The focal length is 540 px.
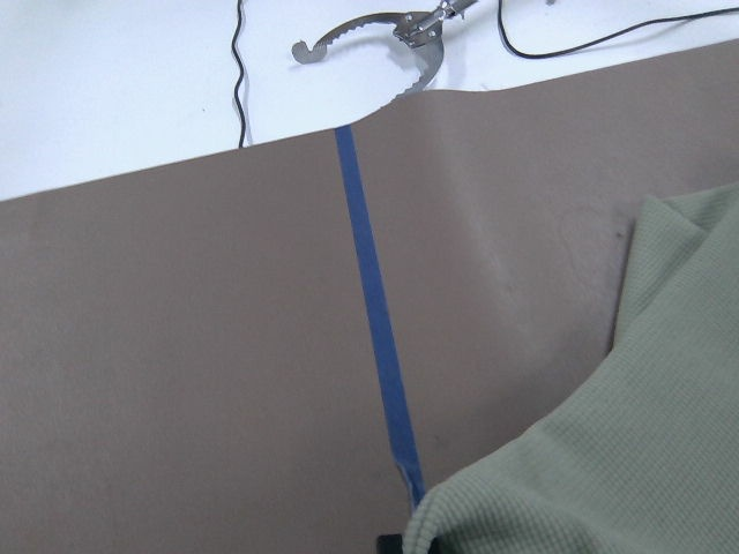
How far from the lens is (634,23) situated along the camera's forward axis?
1.663 feet

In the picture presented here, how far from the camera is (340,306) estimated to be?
261 millimetres

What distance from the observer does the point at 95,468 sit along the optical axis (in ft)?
0.773

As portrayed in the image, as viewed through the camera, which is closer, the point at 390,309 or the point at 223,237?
the point at 390,309

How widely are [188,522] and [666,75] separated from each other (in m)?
0.343

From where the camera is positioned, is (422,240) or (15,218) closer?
(422,240)

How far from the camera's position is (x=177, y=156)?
0.491 metres

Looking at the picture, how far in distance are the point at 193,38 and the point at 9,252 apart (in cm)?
37.2

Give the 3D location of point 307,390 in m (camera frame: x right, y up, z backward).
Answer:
(-0.028, -0.049, -0.240)

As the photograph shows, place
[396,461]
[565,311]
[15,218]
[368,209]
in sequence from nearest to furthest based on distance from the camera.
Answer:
1. [396,461]
2. [565,311]
3. [368,209]
4. [15,218]

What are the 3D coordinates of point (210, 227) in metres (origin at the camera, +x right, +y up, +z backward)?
(-0.089, 0.029, -0.300)

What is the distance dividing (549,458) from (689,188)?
16.5 centimetres

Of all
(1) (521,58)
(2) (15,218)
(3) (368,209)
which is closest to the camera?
(3) (368,209)

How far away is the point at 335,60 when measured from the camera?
0.533 m

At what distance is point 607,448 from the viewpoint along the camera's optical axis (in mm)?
196

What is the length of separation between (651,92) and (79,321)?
0.340 metres

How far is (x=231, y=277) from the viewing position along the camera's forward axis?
0.918 feet

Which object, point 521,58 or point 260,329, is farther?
point 521,58

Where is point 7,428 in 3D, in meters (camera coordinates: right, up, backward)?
(-0.171, -0.070, -0.253)

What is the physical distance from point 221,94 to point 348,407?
0.406m

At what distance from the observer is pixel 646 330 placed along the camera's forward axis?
0.746 feet

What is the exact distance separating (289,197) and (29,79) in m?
0.473

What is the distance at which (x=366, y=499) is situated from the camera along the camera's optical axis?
0.212 m
